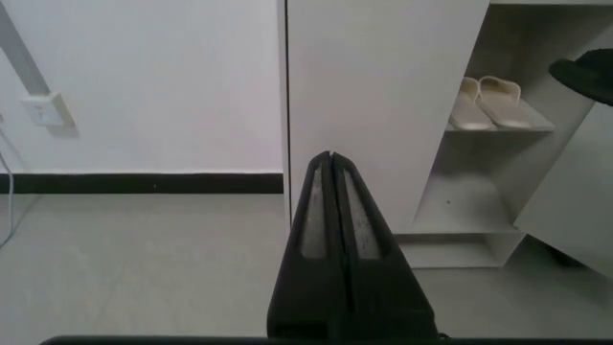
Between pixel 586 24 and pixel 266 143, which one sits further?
pixel 266 143

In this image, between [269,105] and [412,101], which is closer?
[412,101]

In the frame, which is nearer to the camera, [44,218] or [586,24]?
[586,24]

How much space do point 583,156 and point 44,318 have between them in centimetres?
119.7

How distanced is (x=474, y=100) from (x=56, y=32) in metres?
0.961

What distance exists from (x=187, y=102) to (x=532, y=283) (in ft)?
3.373

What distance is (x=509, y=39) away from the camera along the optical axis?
2.468 feet

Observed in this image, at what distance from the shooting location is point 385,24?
17.24 inches

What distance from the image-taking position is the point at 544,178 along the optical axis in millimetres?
648

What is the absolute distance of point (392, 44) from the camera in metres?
0.455

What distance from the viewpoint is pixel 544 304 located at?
0.782 m

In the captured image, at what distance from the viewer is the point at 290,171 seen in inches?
22.98

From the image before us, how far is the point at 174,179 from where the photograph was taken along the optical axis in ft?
3.161

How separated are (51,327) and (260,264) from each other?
0.486m

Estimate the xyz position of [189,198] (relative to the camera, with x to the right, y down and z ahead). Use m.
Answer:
(-0.361, 0.067, 0.982)

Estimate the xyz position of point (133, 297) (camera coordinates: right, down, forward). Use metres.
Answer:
(-0.417, 0.293, 0.762)

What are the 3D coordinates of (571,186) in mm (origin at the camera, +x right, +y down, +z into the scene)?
(533, 18, 622)

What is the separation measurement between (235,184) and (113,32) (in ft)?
1.624

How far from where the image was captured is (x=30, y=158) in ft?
3.028

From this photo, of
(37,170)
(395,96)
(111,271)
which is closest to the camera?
(395,96)

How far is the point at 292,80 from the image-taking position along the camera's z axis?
0.478 m

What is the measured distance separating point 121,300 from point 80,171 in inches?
17.46

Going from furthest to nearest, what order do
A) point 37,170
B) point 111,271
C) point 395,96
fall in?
point 37,170 > point 111,271 > point 395,96
